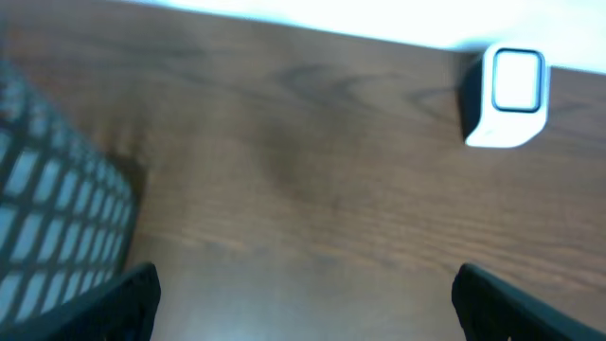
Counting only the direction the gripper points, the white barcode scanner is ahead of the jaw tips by 33.0 cm.
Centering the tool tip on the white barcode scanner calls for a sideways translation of 25.8 cm to the right.
